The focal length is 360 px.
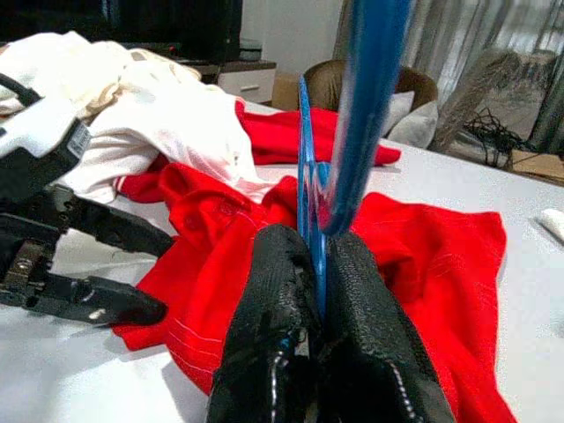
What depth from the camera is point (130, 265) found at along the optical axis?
0.259 metres

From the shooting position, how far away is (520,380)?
0.216 metres

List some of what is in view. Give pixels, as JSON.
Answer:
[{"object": "blue wire", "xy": [315, 239]}]

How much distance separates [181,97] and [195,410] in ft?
0.923

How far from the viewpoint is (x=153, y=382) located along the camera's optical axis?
0.184 meters

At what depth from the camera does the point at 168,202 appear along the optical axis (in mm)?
268

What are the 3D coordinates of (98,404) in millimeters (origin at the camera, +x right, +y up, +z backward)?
(-88, -96, -173)

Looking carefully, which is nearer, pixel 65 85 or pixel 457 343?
pixel 457 343

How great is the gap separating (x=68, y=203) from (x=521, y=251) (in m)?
0.394

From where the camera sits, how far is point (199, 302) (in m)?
0.191

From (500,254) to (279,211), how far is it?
207 millimetres

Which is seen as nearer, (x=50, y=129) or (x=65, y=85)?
(x=50, y=129)

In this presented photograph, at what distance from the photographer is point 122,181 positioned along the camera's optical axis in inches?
13.26

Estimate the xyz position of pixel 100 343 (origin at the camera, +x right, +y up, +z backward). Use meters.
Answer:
(-0.101, -0.077, -0.201)

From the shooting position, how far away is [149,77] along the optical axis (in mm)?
383

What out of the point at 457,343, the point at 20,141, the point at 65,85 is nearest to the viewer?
the point at 20,141

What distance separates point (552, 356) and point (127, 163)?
370 mm

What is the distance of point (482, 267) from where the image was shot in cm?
27.3
